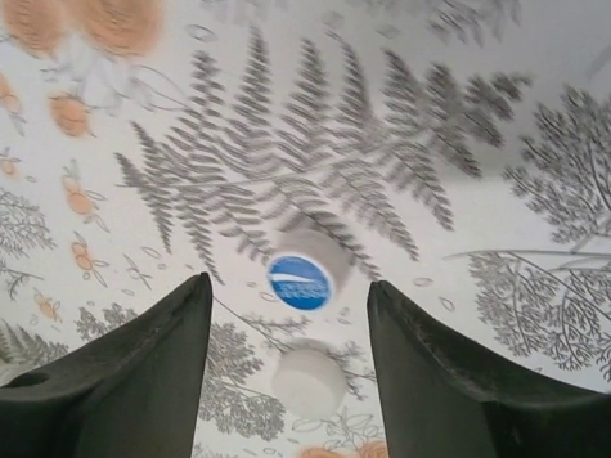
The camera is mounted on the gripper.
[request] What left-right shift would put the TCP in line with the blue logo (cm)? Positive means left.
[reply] -0.4
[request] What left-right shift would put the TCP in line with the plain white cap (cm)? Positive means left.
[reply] -0.7
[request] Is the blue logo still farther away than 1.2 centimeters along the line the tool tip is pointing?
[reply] yes
